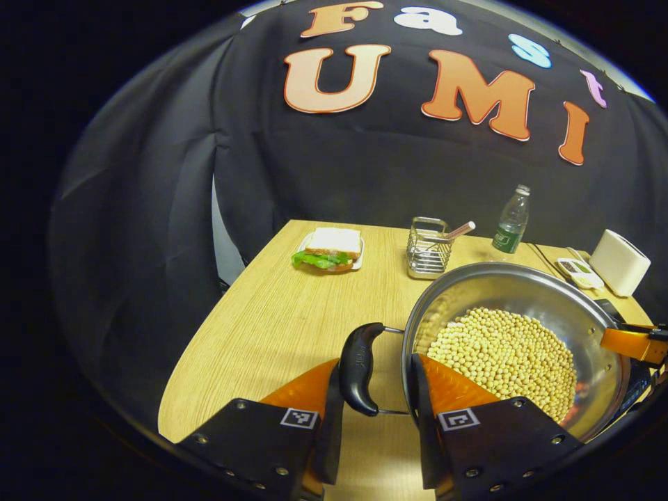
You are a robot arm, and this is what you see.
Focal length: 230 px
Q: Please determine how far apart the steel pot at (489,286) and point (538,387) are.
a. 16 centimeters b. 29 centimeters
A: a
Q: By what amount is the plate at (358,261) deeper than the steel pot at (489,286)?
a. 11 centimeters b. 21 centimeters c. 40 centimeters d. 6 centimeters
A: b
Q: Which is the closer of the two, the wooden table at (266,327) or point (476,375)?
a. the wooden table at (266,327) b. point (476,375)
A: b
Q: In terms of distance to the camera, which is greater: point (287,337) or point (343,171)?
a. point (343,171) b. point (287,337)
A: a
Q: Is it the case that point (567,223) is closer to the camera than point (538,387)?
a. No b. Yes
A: a
